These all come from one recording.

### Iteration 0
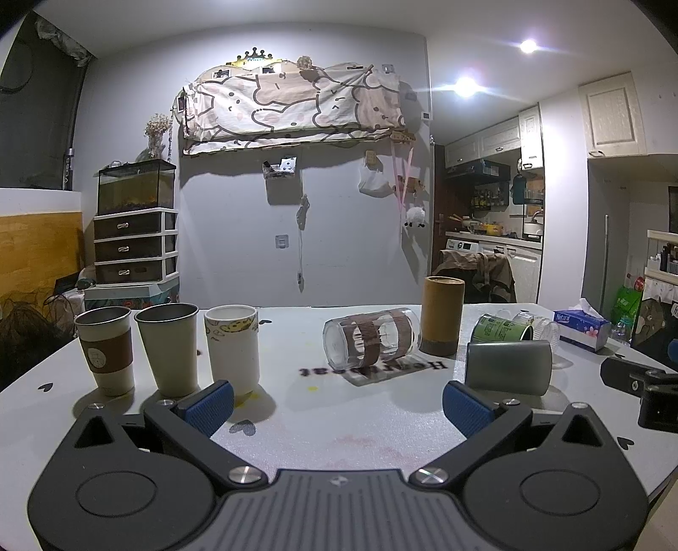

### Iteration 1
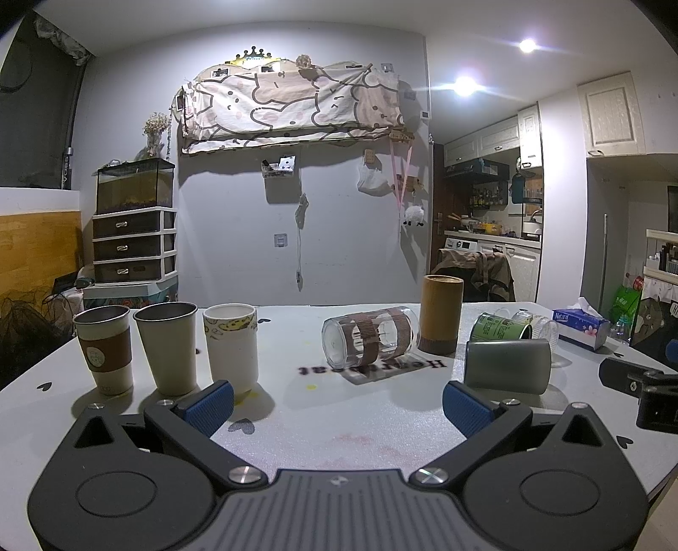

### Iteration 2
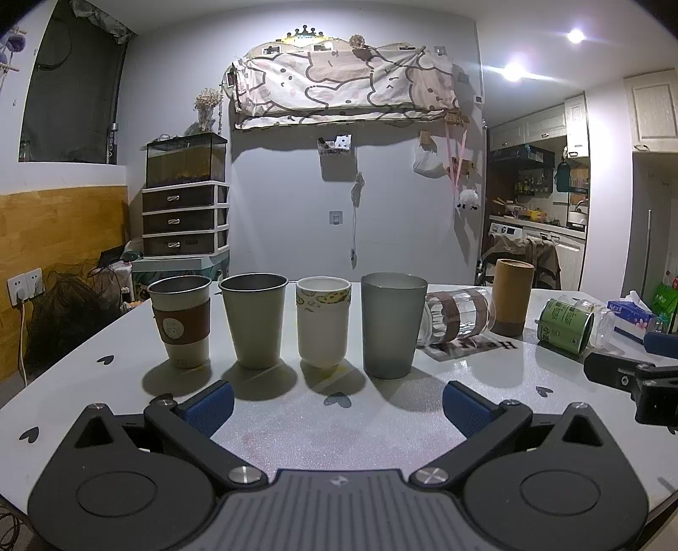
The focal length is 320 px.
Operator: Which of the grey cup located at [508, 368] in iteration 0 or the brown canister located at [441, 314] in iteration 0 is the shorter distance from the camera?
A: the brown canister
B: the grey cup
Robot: B
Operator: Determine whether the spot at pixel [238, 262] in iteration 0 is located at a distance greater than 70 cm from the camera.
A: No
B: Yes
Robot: B
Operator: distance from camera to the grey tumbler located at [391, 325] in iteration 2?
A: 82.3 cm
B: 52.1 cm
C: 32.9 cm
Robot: C
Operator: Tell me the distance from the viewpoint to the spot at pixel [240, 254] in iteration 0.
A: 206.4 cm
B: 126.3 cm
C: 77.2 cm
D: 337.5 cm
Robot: B
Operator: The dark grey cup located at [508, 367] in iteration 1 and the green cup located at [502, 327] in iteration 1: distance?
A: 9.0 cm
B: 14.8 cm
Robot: A
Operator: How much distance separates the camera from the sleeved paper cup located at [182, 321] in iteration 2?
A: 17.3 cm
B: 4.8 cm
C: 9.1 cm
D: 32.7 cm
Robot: D
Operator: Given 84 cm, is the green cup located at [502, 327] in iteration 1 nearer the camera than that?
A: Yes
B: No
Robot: A
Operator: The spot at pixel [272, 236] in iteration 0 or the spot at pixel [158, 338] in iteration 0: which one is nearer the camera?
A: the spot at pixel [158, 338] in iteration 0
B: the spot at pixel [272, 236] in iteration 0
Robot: A
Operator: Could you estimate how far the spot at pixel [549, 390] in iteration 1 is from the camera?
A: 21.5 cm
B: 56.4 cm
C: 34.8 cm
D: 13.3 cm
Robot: C
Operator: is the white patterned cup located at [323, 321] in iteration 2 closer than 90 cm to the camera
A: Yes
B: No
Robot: A
